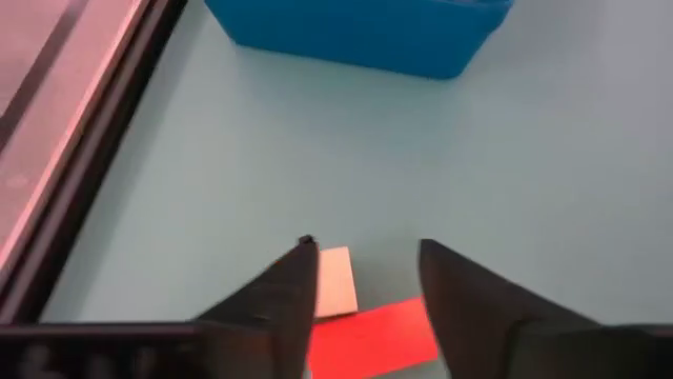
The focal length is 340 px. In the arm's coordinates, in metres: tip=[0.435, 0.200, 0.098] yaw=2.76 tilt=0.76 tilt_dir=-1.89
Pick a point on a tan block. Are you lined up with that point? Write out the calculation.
Tan block: at (335, 283)
Spot straight below the gripper: (366, 287)
Offset right in the picture ≈ -0.014 m
Offset up in the picture ≈ -0.002 m
Picture right, in the arm's axes = (cos(yaw), sin(yaw)) = (cos(2.76), sin(2.76)) = (-0.928, 0.372)
Picture up, in the arm's axes = (-sin(yaw), cos(yaw)) = (-0.372, -0.928)
Move = offset right · picture right + offset up · picture up = -0.014 · (-0.928, 0.372) + (-0.002) · (-0.372, -0.928) = (0.014, -0.003) m
New position = tip + move = (0.435, 0.200) + (0.014, -0.003) = (0.449, 0.197) m
Distance to move = √(0.014² + (-0.003)²) = 0.014 m
Lined up (within 0.02 m)? 0.014 < 0.02, so yes
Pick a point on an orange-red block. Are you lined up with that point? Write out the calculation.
Orange-red block: at (374, 336)
Spot straight below the gripper: (366, 287)
Offset right in the picture ≈ 0.003 m
Offset up in the picture ≈ -0.025 m
Picture right, in the arm's axes = (cos(yaw), sin(yaw)) = (cos(2.76), sin(2.76)) = (-0.928, 0.372)
Picture up, in the arm's axes = (-sin(yaw), cos(yaw)) = (-0.372, -0.928)
Move = offset right · picture right + offset up · picture up = 0.003 · (-0.928, 0.372) + (-0.025) · (-0.372, -0.928) = (0.007, 0.024) m
New position = tip + move = (0.435, 0.200) + (0.007, 0.024) = (0.442, 0.224) m
Distance to move = √(0.007² + 0.024²) = 0.025 m
Lined up (within 0.02 m)? 0.025 ≥ 0.02, so no
